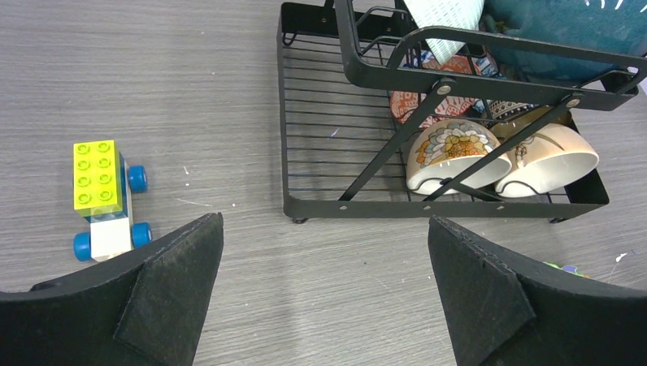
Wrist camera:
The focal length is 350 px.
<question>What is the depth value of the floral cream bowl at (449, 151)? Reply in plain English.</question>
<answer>The camera is 357 mm from the floral cream bowl at (449, 151).</answer>
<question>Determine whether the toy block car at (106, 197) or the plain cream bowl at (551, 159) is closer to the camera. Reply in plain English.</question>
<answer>The toy block car sits closer.</answer>
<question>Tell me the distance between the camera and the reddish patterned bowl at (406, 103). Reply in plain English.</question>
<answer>Somewhere near 455 mm.</answer>
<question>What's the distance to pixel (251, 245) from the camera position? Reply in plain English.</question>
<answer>I'd say 378 mm.</answer>
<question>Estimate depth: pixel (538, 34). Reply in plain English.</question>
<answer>I'd estimate 220 mm.</answer>
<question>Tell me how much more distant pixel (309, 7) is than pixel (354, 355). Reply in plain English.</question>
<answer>That's about 101 mm.</answer>
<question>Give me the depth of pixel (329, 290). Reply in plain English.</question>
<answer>376 mm or so.</answer>
